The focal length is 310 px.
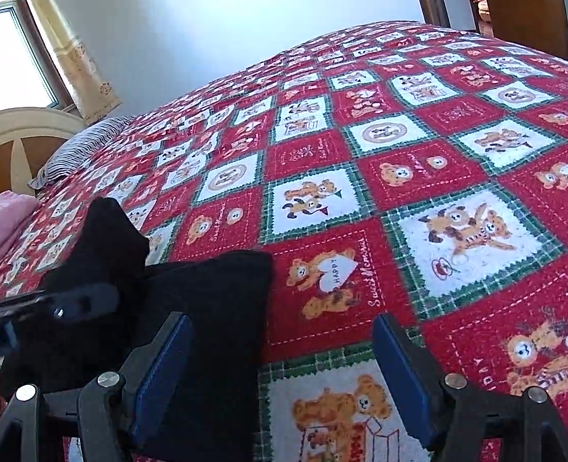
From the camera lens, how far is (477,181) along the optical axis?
0.663ft

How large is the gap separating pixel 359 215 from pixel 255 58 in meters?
2.300

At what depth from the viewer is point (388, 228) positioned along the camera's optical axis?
0.206 meters

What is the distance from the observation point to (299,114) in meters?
0.459

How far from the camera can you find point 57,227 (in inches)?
22.39

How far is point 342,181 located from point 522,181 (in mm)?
158

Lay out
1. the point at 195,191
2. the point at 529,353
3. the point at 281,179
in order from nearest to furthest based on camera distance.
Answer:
1. the point at 529,353
2. the point at 281,179
3. the point at 195,191

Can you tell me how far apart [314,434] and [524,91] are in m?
0.440

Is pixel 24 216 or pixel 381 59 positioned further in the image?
pixel 24 216

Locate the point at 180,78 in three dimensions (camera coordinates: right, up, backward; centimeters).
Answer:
(-82.4, 122.1, -217.6)

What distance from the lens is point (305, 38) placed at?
200.0 centimetres

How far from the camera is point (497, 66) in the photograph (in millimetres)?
377

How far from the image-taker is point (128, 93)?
2.203m

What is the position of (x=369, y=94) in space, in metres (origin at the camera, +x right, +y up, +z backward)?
(0.134, 0.214, -0.442)

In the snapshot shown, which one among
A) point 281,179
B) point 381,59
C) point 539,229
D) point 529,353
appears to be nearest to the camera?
point 529,353

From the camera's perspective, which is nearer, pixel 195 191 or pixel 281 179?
pixel 281 179

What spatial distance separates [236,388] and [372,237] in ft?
0.426

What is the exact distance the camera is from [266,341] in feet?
0.584

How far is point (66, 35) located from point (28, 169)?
0.983 m

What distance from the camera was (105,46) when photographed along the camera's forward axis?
6.304ft

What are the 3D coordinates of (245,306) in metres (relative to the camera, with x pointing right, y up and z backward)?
(-0.024, -0.047, -0.186)

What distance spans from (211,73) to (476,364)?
2515 mm

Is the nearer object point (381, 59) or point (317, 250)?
point (317, 250)
